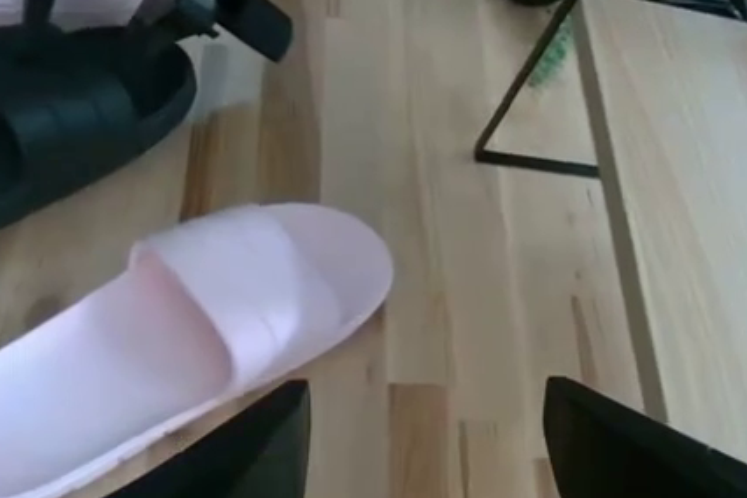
After exchanging the two side halves of this picture, would the right half contain the pink slide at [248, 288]?

yes

Which way, right or left, is the wrong direction to pan the camera to centre the pink slide?

right

